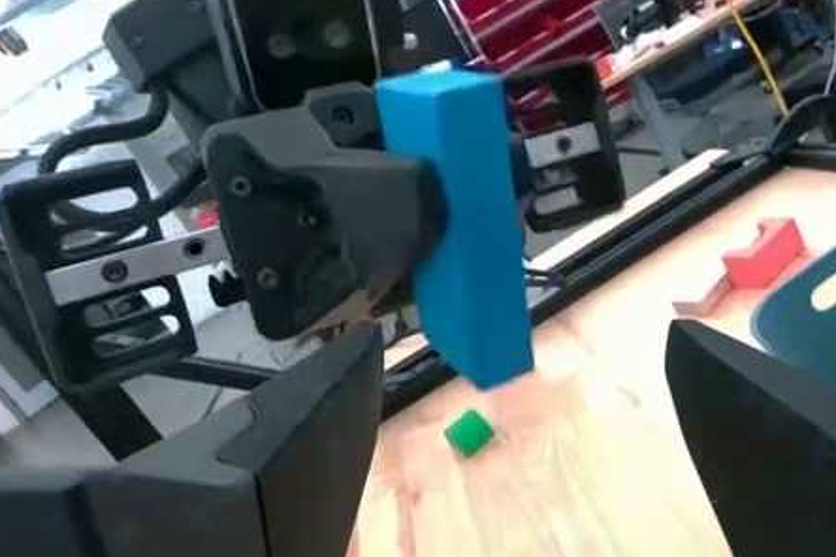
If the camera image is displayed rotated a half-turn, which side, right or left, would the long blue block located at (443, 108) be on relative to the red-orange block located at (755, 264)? right
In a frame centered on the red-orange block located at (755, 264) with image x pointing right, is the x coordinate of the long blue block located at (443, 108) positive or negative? negative
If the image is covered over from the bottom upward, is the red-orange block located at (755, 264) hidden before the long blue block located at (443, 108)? yes
